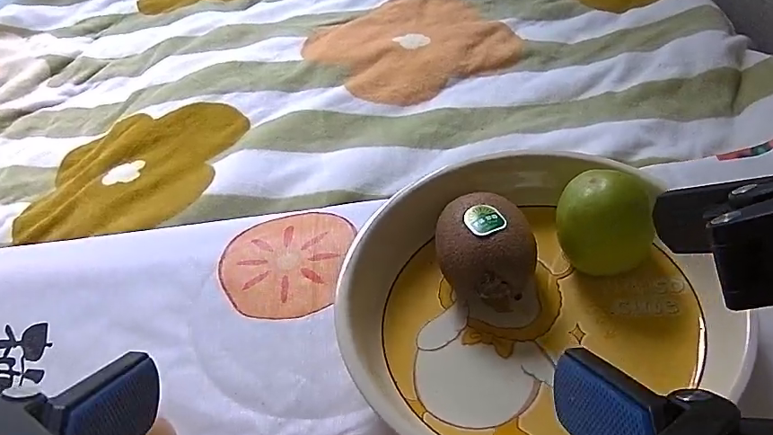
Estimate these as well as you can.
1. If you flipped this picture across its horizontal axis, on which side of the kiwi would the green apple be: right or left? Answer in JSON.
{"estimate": "right"}
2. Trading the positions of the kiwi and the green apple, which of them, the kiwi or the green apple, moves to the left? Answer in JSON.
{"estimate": "the green apple"}
